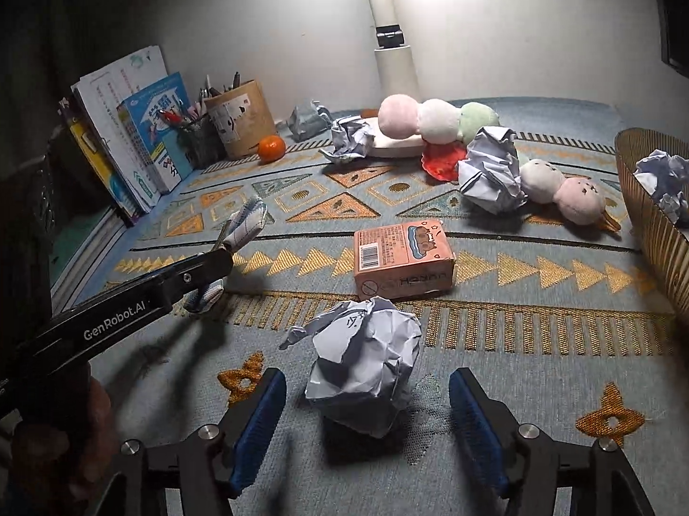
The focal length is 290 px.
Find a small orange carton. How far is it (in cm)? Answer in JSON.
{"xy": [405, 257], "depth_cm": 16.2}
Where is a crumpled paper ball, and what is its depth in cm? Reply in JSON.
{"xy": [364, 371], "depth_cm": 10.1}
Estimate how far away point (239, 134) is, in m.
0.377
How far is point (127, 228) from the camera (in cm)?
39.5
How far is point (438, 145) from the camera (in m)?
0.235
